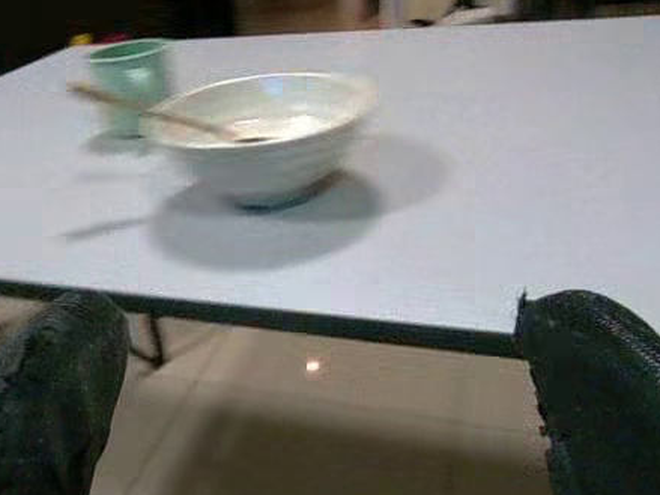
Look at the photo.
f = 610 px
Looking at this photo, what's the depth of the point at (537,316)?
a) 6.2 inches b) 3.9 inches
b
What's the distance from my viewpoint to the point at (65,318)?
a) 3.3 inches b) 6.5 inches c) 4.6 inches d) 9.1 inches
a
1 inch: is the point at (35,492) farther than that from the camera?
a) Yes b) No
a
Give me the range from the camera to the point at (314,288).
a) 27.4 inches b) 12.7 inches c) 5.9 inches
b
Looking at this photo, what's the depth of the point at (161,181)?
a) 80.6 inches b) 29.7 inches c) 18.0 inches d) 48.9 inches
c
How far apart are the point at (537,316) and the point at (102,118) in real space, point to point?
a) 12.4 inches b) 23.1 inches
b
Determine whether the point at (588,313) or the point at (102,118) is closer to the camera.
a) the point at (102,118) b) the point at (588,313)
b
Estimate how far the point at (161,181) lies from the point at (65,318) in the physical scene.
a) 15.4 inches b) 8.5 inches
a
